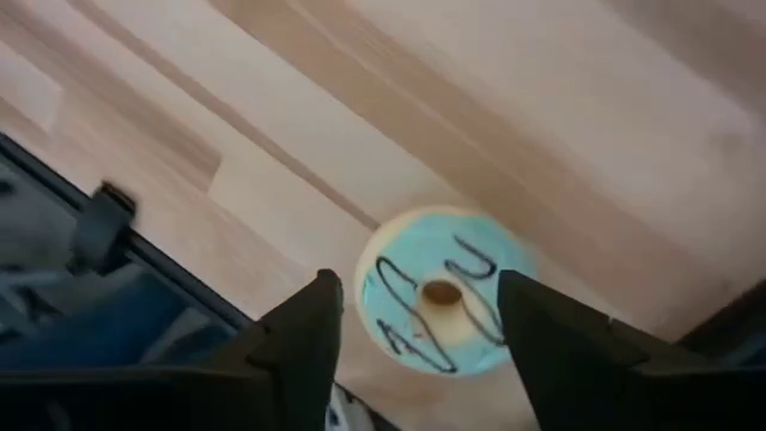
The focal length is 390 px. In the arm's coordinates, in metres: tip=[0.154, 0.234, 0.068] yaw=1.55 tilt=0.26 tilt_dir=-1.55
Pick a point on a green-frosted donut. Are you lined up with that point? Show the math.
Green-frosted donut: at (437, 293)
Going straight down, the gripper lands at: (447, 210)
Offset right in the picture ~ -0.001 m
Offset up in the picture ~ -0.036 m
Picture right, in the arm's axes = (cos(yaw), sin(yaw)) = (cos(1.55), sin(1.55)) = (0.021, 1.000)
Picture up, in the arm's axes = (-sin(yaw), cos(yaw)) = (-1.000, 0.021)
Move = offset right * picture right + offset up * picture up = -0.001 * (0.021, 1.000) + (-0.036) * (-1.000, 0.021) = (0.036, -0.002) m
New position = tip + move = (0.154, 0.234) + (0.036, -0.002) = (0.190, 0.232) m
Distance to move = sqrt(0.036**2 + (-0.002)**2) = 0.036 m
Lined up (within 0.02 m)? 0.036 >= 0.02, so no
